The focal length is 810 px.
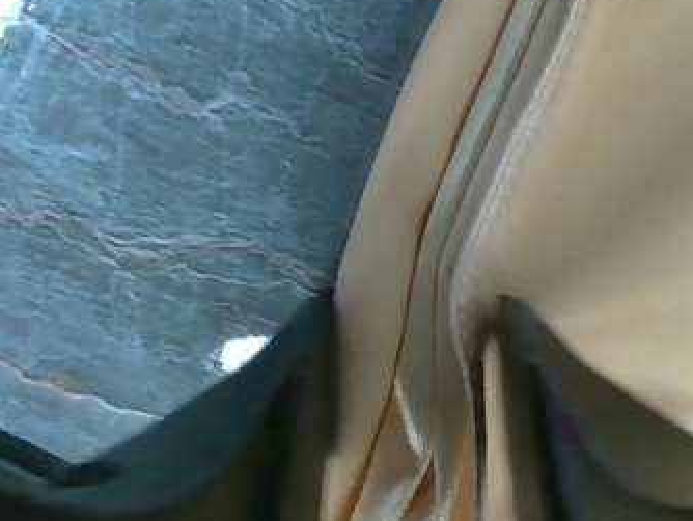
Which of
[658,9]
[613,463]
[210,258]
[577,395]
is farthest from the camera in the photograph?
[210,258]

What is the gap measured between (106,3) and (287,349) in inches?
2.49

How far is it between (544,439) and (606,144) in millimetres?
66

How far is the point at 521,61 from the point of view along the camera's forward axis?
13.2 cm

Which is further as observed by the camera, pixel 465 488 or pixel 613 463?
pixel 465 488

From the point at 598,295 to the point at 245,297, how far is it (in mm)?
66

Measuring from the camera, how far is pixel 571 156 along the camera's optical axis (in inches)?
5.50

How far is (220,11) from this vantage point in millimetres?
132

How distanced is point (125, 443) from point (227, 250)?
0.213 ft

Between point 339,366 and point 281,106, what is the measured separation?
5.0 centimetres

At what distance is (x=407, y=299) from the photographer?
0.149 m

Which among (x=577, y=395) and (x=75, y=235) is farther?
(x=75, y=235)

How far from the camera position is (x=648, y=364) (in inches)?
6.13

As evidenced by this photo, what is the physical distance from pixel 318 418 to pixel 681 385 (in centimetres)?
7.8

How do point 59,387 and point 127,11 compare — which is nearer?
point 127,11

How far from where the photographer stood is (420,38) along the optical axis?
135 mm

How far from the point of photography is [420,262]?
145mm

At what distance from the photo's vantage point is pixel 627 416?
0.293 ft

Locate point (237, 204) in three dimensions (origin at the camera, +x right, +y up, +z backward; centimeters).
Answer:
(-1.9, 1.0, -14.6)

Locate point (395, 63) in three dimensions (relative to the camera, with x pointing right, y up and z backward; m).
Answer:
(0.008, 0.034, -0.136)

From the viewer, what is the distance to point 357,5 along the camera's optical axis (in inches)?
5.20

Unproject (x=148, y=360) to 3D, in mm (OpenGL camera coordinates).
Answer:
(-37, -19, -159)

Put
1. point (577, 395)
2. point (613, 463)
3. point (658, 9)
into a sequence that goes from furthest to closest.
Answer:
point (658, 9)
point (577, 395)
point (613, 463)
